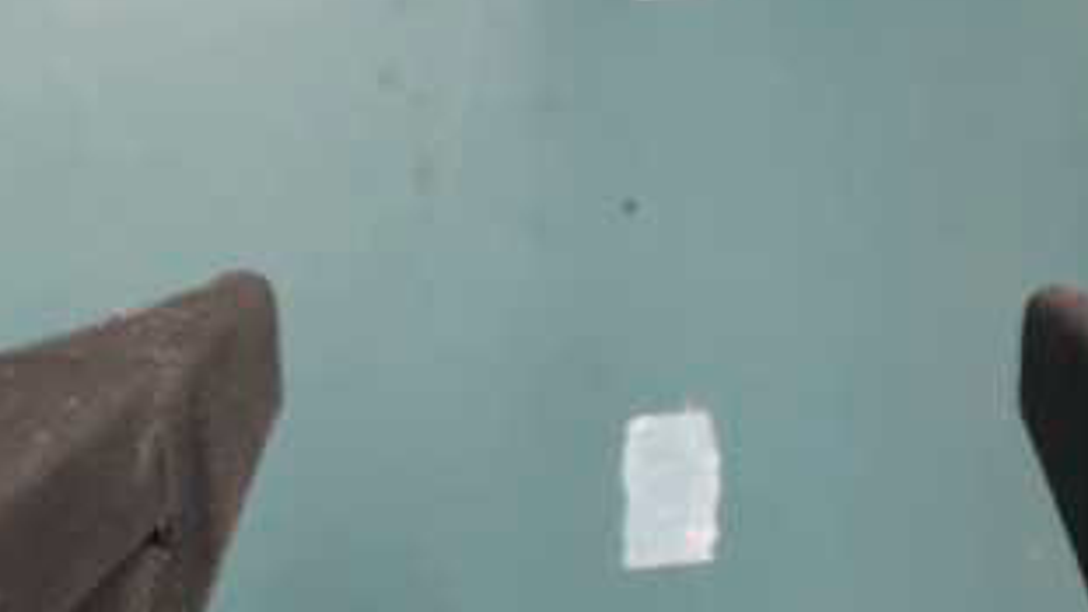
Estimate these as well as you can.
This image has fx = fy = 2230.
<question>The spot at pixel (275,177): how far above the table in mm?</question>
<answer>It's 0 mm up.</answer>
